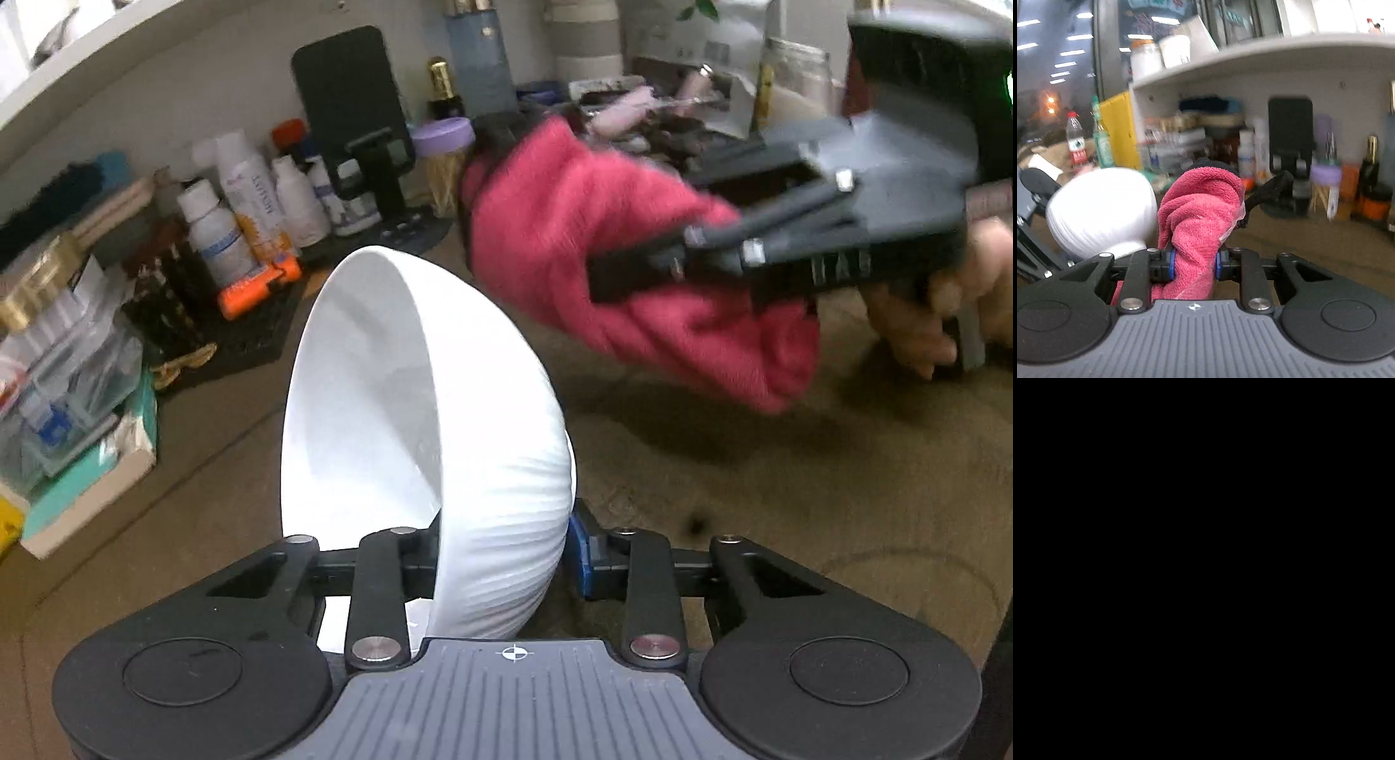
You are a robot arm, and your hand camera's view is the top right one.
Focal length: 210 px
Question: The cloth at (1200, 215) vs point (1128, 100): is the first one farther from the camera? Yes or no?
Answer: no

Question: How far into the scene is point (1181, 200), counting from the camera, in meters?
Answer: roughly 0.129 m

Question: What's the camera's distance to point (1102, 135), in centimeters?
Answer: roughly 56.5 cm

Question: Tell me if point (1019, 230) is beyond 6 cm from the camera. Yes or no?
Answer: yes

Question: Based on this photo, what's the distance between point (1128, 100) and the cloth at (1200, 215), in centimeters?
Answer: roughly 48.6 cm

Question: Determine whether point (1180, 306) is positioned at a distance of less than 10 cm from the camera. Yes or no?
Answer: yes

